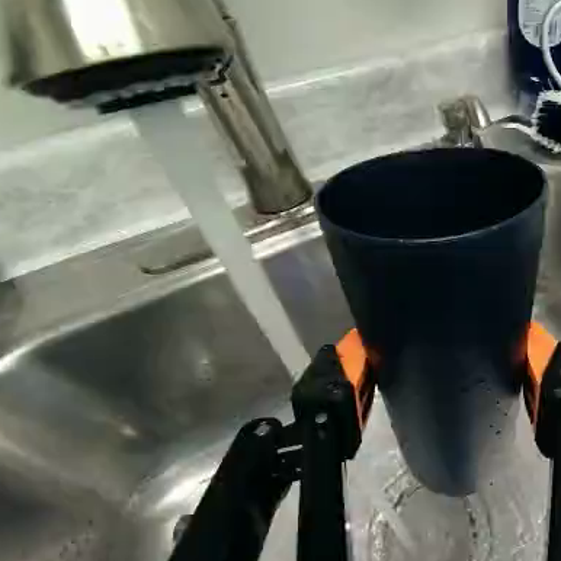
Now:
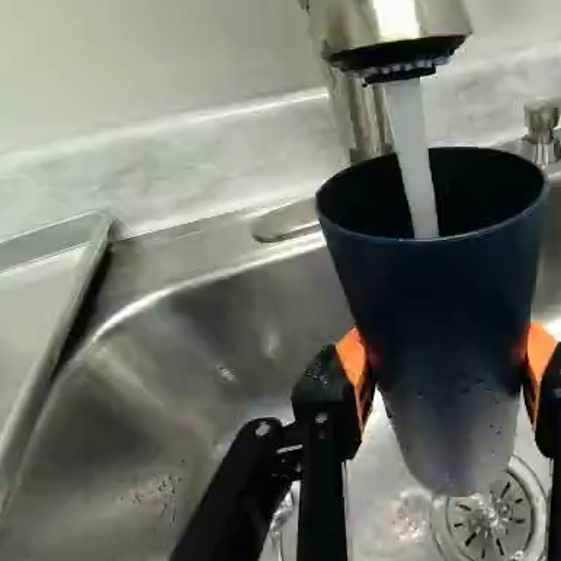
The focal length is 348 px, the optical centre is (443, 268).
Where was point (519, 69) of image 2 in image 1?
[435, 64]
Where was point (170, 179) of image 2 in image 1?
[46, 210]
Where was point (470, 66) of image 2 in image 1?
[380, 63]
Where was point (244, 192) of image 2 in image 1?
[137, 217]
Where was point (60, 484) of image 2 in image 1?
out of view
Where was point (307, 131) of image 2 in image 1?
[202, 145]
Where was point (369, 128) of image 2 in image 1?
[252, 141]
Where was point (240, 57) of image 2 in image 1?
hidden
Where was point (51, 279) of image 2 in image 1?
out of view
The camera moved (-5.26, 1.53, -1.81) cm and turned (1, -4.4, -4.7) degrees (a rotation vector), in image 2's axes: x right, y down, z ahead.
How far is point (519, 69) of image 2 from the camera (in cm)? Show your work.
In image 1: (435, 64)
Lens distortion: small
Corrected for the turn = (435, 64) rotated by (-1, 4.4, 4.7) degrees = (478, 73)
Disparity in x = 478 − 519 = -41 px
Pixels from centre = 478 − 443 = 35 px
Depth = (focal length × move right − pixels from centre × move ahead) / disparity = (348 × (-5.26) − 35 × (-1.81)) / (-41) = (-1830.48 − (-63.35)) / (-41) = -1767.13 / (-41) = 43.1 cm
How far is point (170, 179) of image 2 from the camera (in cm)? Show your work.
In image 1: (46, 210)
Lens distortion: too large to triangulate
Depth by eye ≈ 35.4 cm
